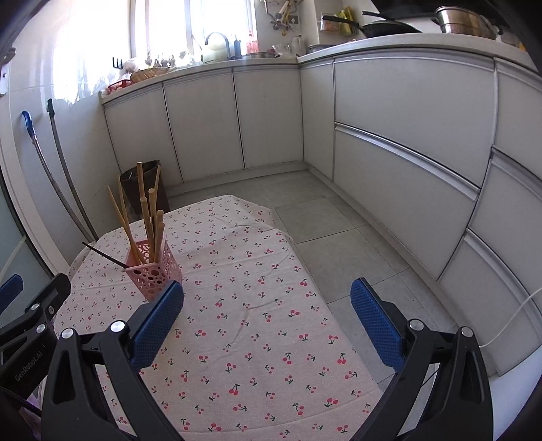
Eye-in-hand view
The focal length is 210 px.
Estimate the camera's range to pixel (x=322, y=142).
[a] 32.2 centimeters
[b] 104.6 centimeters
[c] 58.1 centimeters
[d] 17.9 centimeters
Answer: b
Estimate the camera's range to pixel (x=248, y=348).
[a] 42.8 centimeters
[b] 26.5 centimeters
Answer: b
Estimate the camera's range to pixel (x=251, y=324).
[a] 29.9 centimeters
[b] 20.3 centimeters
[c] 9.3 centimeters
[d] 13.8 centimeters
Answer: a
